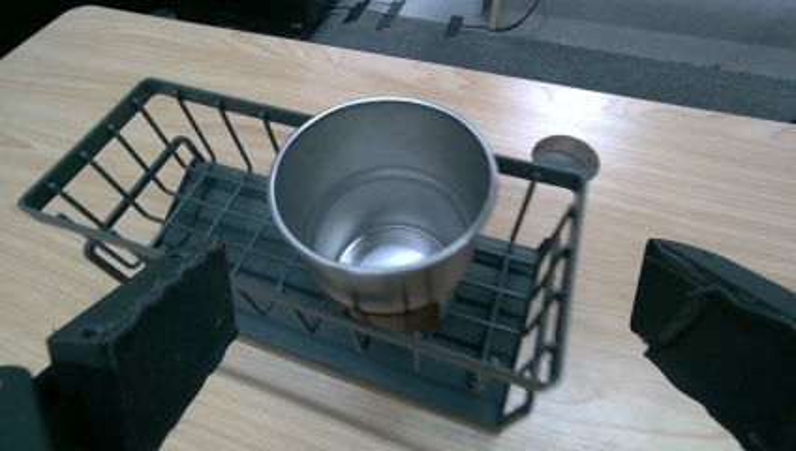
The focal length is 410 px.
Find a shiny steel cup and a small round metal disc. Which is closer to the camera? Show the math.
Shiny steel cup: at (385, 202), depth ≈ 19.6 cm
Small round metal disc: at (564, 155), depth ≈ 32.8 cm
Compare the depths: 19.6 < 32.8
Closer to the camera: shiny steel cup
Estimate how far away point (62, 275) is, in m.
0.274
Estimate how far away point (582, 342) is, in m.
0.235
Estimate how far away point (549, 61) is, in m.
1.398
